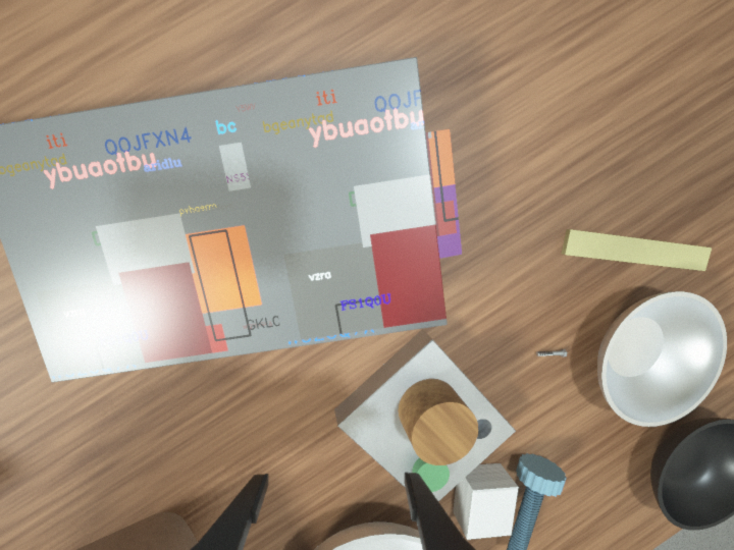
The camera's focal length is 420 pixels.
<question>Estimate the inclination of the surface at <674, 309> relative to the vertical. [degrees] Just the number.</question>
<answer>46</answer>
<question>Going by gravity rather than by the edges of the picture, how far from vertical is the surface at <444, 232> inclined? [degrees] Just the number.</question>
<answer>90</answer>
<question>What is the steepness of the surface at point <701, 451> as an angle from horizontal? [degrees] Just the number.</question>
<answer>0</answer>
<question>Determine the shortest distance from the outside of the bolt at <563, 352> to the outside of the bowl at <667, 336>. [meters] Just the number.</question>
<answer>0.017</answer>
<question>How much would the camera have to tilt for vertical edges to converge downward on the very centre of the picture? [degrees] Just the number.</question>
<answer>16</answer>
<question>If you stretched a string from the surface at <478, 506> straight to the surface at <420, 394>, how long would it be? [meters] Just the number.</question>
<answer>0.092</answer>
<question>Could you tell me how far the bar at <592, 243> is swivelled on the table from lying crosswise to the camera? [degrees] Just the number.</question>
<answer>8</answer>
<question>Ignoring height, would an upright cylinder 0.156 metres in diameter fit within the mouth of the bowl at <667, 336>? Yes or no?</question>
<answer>no</answer>
